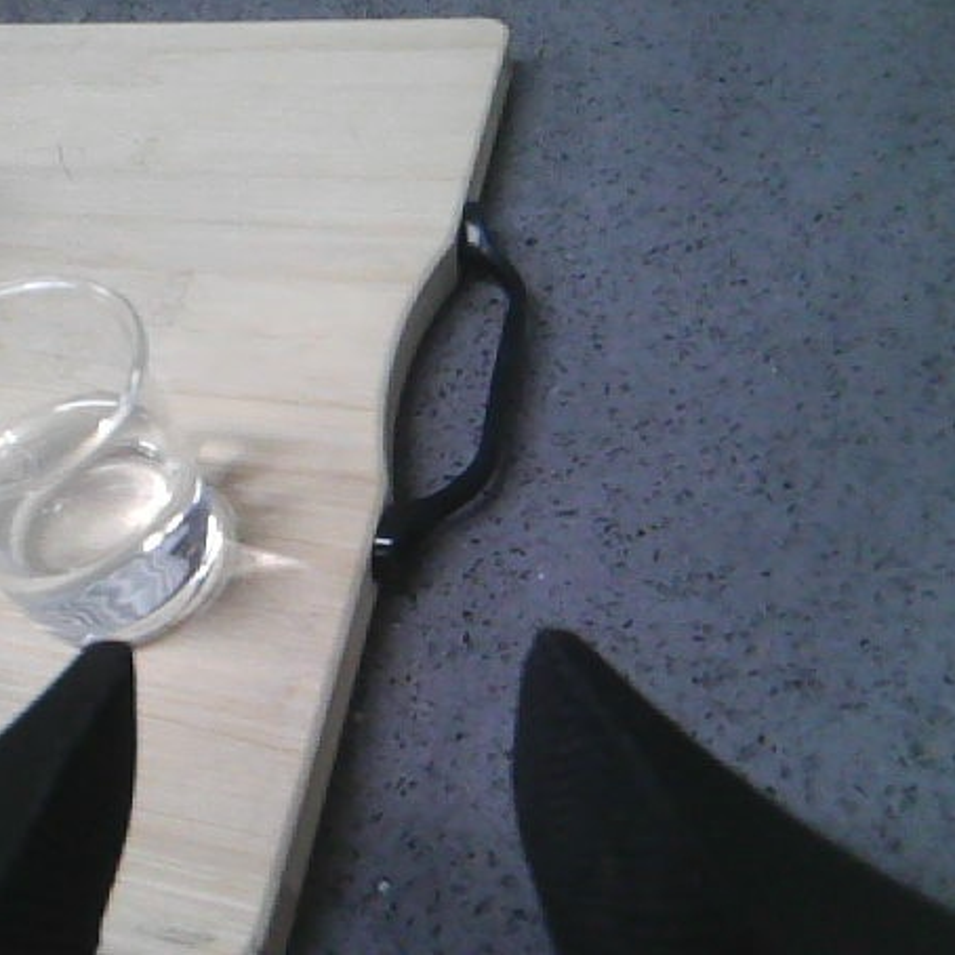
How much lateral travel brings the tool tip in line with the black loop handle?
right by 1.4 centimetres
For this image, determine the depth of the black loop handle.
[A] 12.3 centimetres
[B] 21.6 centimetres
[B]
